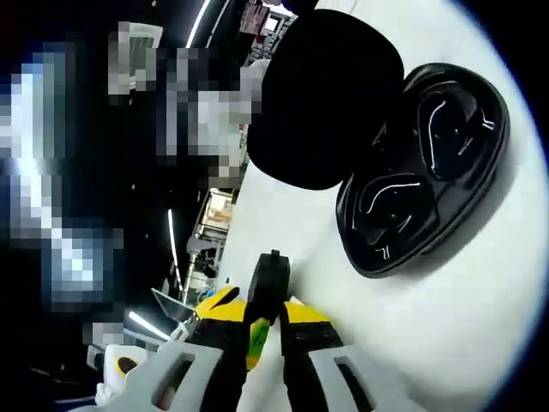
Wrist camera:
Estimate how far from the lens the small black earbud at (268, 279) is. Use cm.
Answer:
11.7 cm
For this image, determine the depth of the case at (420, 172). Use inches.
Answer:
1.6 in
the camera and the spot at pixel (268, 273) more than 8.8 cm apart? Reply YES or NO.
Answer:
YES
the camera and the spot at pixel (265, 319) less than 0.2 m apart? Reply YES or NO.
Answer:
YES
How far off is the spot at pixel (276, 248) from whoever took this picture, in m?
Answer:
0.207 m
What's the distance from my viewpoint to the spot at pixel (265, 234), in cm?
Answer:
27.1 cm
